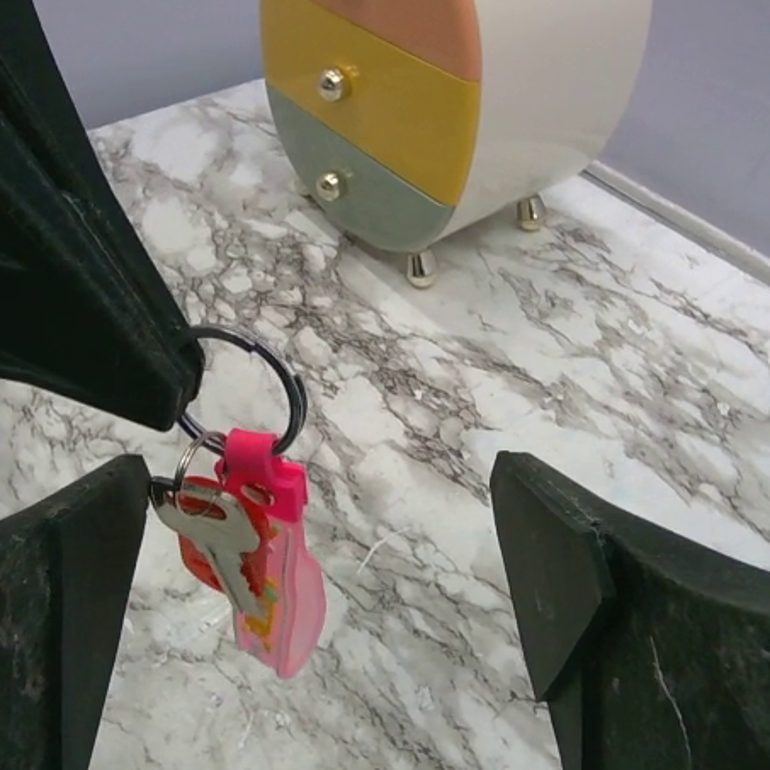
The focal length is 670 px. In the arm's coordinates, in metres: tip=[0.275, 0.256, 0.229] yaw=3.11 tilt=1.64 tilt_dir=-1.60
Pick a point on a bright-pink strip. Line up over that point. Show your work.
Bright-pink strip: pixel (286, 604)
Going straight down, the gripper lands at: (317, 744)
Error right in the image ≈ -0.007 m
Error up in the image ≈ -0.018 m (measured in the arm's xy plane; from this camera angle, the point appears above the landing spot)
Image right, in the arm's axes = (cos(yaw), sin(yaw)) = (cos(3.11), sin(3.11)) = (-1.000, 0.032)
Image up, in the arm's axes = (-sin(yaw), cos(yaw)) = (-0.032, -1.000)
Move = error right × image right + error up × image up = -0.007 × (-1.000, 0.032) + (-0.018) × (-0.032, -1.000) = (0.008, 0.018) m
Goal = tip + move = (0.275, 0.256) + (0.008, 0.018) = (0.283, 0.274) m
Length of the move = √(0.008² + 0.018²) = 0.01970 m
Lined up already (within 0.02 m)? 0.01970 < 0.02, so yes
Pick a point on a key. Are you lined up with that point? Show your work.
Key: pixel (211, 524)
Going straight down, the gripper lands at: (317, 744)
Error right in the image ≈ -0.023 m
Error up in the image ≈ -0.012 m (measured in the arm's xy plane; from this camera angle, the point appears above the landing spot)
Image right, in the arm's axes = (cos(yaw), sin(yaw)) = (cos(3.11), sin(3.11)) = (-1.000, 0.032)
Image up, in the arm's axes = (-sin(yaw), cos(yaw)) = (-0.032, -1.000)
Move = error right × image right + error up × image up = -0.023 × (-1.000, 0.032) + (-0.012) × (-0.032, -1.000) = (0.023, 0.011) m
Goal = tip + move = (0.275, 0.256) + (0.023, 0.011) = (0.298, 0.267) m
Length of the move = √(0.023² + 0.011²) = 0.025 m
Lined up (within 0.02 m)? 0.025 ≥ 0.02, so no
